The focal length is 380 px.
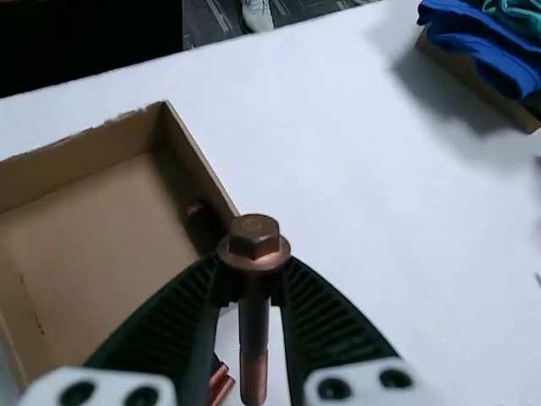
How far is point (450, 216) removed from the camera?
32.9 centimetres

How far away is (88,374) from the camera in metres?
0.07

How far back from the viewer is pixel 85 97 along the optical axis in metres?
0.33

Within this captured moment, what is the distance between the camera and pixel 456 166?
350 millimetres

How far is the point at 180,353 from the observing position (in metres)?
0.08

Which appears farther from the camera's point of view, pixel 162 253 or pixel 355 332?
pixel 162 253

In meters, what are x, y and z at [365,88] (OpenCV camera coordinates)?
(0.098, -0.106, 0.371)

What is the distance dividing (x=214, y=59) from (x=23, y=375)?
0.29 meters

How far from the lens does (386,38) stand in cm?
40.1

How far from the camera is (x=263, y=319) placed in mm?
129

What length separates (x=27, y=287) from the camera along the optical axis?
264mm

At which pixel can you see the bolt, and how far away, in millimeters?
(253,337), 133 millimeters

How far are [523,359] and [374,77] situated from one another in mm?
271

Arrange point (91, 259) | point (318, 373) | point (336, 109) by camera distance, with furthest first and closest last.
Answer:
point (336, 109) → point (91, 259) → point (318, 373)

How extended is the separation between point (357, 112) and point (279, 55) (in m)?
0.10

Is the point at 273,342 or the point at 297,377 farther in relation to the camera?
the point at 273,342

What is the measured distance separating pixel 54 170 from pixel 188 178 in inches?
3.79

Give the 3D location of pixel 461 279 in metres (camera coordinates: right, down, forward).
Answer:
(0.158, 0.065, 0.309)
